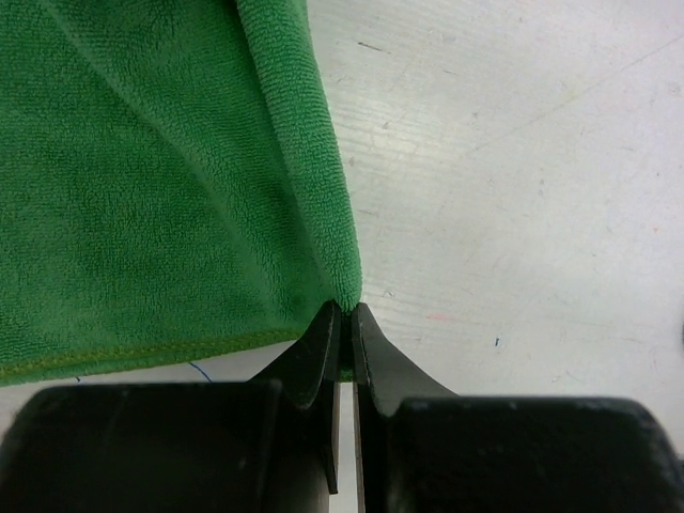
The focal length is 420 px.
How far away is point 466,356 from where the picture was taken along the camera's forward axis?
19.9 centimetres

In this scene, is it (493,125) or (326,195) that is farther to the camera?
(493,125)

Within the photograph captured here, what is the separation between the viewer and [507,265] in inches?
7.67

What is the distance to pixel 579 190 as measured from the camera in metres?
0.20

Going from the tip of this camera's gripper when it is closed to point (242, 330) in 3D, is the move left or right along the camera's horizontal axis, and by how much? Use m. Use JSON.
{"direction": "left", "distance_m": 0.042}

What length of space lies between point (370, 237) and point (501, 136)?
0.238 ft

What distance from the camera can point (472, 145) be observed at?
7.05 inches

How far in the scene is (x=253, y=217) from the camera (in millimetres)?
155

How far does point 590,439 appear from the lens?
0.03 meters

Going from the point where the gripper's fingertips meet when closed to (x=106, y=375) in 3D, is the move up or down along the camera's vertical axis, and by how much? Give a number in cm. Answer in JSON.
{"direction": "down", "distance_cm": 2.6}

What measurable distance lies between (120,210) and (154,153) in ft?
0.08

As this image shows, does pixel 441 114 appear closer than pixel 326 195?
No

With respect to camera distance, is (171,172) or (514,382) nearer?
(171,172)

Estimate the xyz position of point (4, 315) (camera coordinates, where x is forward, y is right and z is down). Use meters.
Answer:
(0.145, -0.121, 0.018)

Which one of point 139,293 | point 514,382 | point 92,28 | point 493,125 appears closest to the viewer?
point 92,28

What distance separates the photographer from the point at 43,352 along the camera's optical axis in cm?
15.2

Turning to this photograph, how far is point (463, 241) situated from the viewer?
0.613ft

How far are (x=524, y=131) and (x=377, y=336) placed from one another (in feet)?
0.42

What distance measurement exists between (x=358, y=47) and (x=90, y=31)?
0.09 meters

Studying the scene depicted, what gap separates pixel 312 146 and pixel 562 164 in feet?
0.39

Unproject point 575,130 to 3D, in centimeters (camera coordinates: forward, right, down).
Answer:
(18.9, 10.2, -6.0)

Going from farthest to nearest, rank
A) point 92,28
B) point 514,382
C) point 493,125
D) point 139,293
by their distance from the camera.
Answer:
point 514,382 > point 493,125 > point 139,293 > point 92,28

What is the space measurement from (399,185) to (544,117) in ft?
0.24

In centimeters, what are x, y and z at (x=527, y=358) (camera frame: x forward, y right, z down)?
(20.8, 8.8, 4.7)

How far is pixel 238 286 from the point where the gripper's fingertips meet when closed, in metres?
0.04

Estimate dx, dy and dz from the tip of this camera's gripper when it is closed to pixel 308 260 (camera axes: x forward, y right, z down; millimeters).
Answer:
(10, -15, -19)

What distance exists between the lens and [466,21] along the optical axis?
0.17 metres
